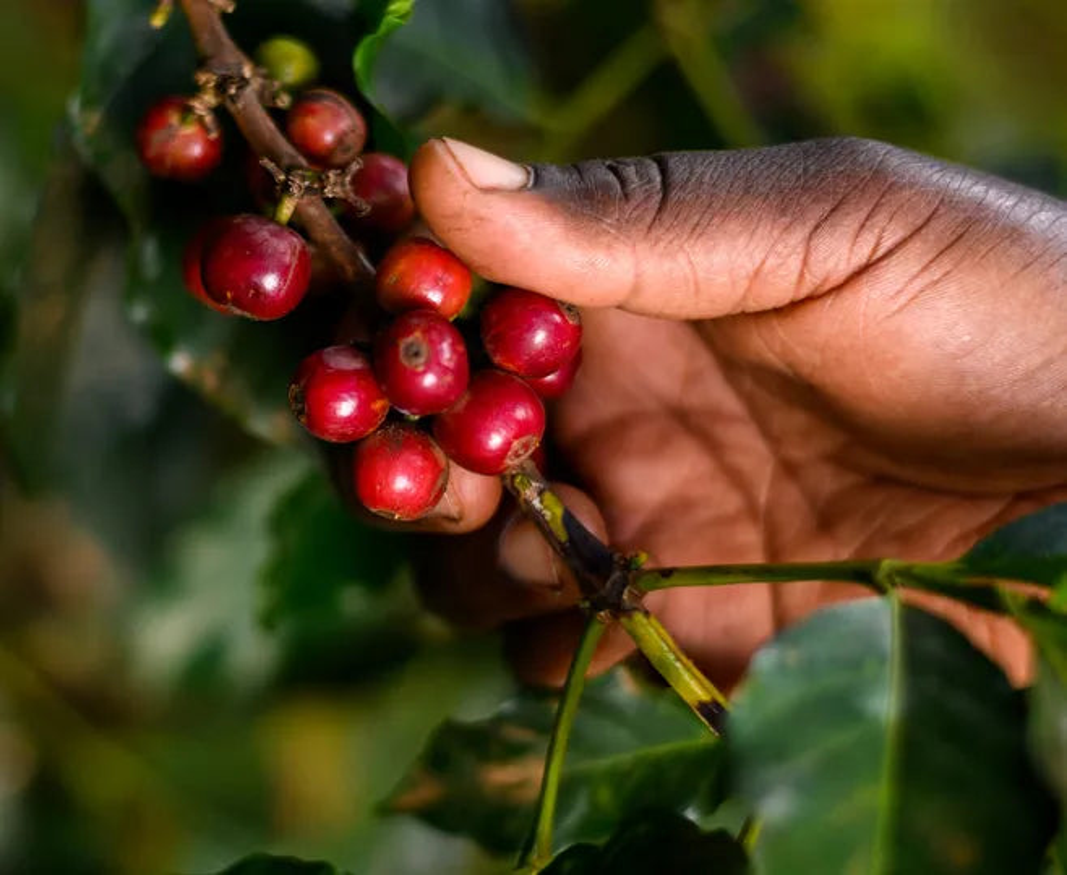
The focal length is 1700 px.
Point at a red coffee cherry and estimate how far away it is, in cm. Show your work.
Pixel: (492, 423)
Edges: (446, 452), (535, 394)
Size in the image = √((535 − 446)² + (452 − 394)²) = 106 px
Real size ≈ 1.4 cm
Distance from the camera = focal length × real size ÷ size in the image = 1700 × 1.4 ÷ 106 = 22.5 cm
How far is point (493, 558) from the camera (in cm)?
28.9
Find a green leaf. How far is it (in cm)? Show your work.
Pixel: (595, 770)
Edges: (394, 793), (715, 744)
Size in the image = √((715 − 394)² + (793 − 744)²) = 325 px
Real size ≈ 4.6 cm
Distance from the camera = focal length × real size ÷ size in the image = 1700 × 4.6 ÷ 325 = 24.1 cm
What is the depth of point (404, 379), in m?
0.21
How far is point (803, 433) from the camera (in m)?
0.30
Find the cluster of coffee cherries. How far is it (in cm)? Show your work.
Pixel: (414, 334)
Edges: (164, 101), (521, 460)
Size in the image = √((521 − 164)² + (460 − 101)²) = 506 px
Real size ≈ 6.6 cm
Distance from the camera = focal length × real size ÷ size in the image = 1700 × 6.6 ÷ 506 = 22.2 cm
